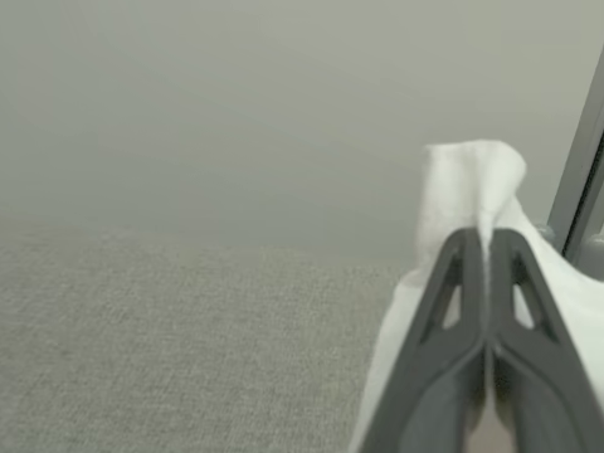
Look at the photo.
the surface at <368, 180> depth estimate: 669 millimetres
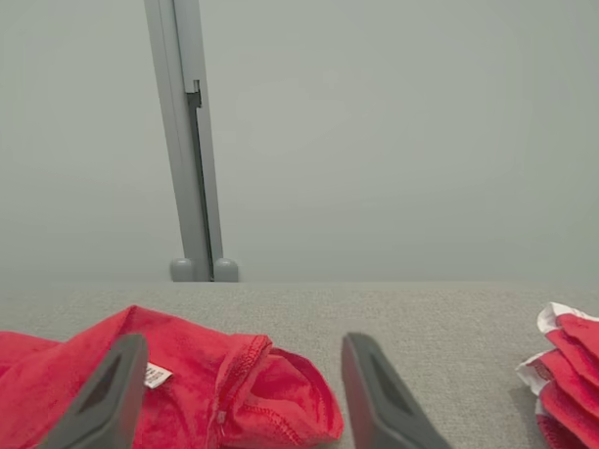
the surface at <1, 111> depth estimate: 693 millimetres
